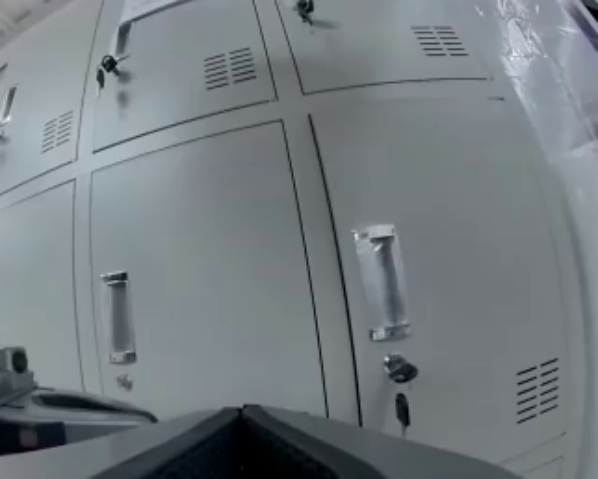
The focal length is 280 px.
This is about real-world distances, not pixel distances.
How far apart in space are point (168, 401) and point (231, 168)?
0.271 m

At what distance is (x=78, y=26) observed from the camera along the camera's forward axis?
38.9 cm

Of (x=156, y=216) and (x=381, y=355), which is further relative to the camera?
(x=156, y=216)

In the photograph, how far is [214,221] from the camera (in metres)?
0.294

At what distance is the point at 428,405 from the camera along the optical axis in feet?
0.778

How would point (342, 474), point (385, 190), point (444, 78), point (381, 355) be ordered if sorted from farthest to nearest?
1. point (444, 78)
2. point (385, 190)
3. point (381, 355)
4. point (342, 474)

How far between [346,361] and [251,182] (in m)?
0.210

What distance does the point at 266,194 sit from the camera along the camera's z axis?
299 mm

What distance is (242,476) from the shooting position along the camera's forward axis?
0.084 metres

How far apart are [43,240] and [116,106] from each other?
0.219m

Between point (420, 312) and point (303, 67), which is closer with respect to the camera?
point (420, 312)

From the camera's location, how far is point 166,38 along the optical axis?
358 millimetres

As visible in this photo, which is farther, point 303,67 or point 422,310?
point 303,67

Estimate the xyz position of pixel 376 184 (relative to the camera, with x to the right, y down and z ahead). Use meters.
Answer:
(0.080, -0.056, 0.290)

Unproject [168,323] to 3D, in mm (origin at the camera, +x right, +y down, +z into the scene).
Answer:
(-139, 91, 271)

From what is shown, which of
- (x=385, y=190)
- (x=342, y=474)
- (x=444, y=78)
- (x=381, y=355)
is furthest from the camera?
(x=444, y=78)

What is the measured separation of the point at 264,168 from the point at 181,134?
0.118m

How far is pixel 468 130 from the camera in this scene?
0.306 metres

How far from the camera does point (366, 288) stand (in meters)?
0.261

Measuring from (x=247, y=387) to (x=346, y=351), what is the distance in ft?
0.344

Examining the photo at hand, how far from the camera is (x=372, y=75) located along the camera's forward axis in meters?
0.328

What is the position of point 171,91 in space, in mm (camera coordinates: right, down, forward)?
(-164, -203, 334)

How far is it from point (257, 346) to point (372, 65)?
14.12 inches
